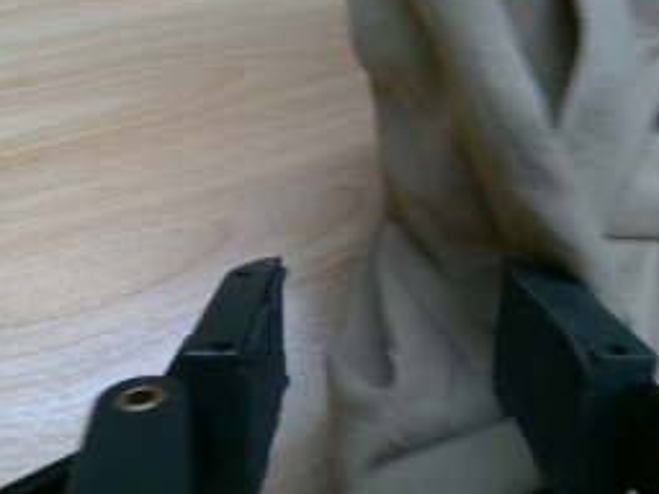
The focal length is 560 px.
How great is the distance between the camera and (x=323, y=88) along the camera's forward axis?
200mm

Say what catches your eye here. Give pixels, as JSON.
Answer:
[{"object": "shorts", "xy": [593, 158]}]

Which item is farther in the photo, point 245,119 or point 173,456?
point 245,119

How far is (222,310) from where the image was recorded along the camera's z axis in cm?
8.8

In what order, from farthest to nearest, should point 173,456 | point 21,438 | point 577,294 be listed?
point 21,438
point 577,294
point 173,456

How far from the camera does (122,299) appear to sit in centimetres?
15.2

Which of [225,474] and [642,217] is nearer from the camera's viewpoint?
[225,474]

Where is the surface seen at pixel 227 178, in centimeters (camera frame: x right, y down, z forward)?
(-3.2, -2.1, 17.6)

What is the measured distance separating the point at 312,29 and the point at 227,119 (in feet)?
0.18

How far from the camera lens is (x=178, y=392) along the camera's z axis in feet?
0.23

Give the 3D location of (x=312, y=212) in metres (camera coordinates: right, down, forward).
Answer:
(-0.005, -0.011, 0.173)

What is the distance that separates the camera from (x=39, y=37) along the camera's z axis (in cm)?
20.0

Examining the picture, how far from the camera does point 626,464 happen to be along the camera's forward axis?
0.07 metres

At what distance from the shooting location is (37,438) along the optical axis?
0.13 metres

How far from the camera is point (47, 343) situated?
0.14 meters

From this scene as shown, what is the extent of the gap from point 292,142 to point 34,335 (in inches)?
3.76

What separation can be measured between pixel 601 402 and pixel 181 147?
14.7 centimetres

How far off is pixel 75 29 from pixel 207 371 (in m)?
0.17
